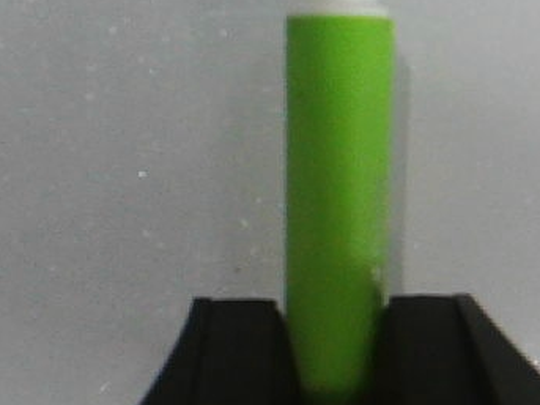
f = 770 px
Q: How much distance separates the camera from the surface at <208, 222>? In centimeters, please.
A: 12.6cm
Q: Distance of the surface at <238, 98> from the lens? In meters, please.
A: 0.122m
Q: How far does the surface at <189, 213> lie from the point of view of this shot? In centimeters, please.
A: 12.6cm
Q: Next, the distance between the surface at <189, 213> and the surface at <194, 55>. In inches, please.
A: 1.0in
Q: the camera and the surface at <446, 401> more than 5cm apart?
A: yes
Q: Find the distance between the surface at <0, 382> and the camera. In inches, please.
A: 5.3in
